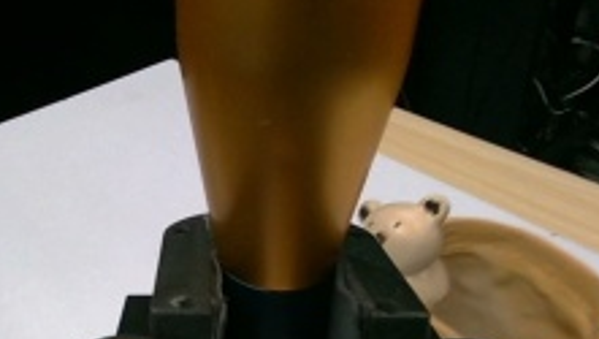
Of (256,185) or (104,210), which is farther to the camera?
(104,210)

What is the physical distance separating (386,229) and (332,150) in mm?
145

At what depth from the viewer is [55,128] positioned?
488 mm

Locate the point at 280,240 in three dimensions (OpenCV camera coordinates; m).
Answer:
(-0.002, 0.009, 0.073)

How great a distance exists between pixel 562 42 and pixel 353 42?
1.65m

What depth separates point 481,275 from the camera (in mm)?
255

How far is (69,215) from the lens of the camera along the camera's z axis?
383 mm

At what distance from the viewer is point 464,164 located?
0.47 meters

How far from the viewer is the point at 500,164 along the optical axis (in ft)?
1.52

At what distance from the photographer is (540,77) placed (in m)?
1.51

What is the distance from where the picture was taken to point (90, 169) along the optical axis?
431 millimetres

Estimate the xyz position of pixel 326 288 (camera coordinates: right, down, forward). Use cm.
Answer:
(0.4, 1.7, 8.3)

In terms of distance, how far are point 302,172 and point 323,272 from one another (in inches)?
0.75

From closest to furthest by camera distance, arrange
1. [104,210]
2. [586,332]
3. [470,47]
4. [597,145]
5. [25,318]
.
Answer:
1. [586,332]
2. [25,318]
3. [104,210]
4. [470,47]
5. [597,145]

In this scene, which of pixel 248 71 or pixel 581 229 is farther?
pixel 581 229

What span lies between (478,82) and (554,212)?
41.64 inches

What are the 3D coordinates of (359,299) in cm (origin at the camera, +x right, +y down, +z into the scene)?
(0.7, 1.6, 7.4)

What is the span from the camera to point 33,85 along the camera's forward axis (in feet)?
2.69

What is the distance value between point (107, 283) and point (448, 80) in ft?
4.10

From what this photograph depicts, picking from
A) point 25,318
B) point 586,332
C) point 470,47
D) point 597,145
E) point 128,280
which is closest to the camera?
point 586,332

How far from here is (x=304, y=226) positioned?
72 millimetres

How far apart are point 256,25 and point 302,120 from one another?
0.037ft

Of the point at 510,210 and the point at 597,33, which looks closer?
the point at 510,210
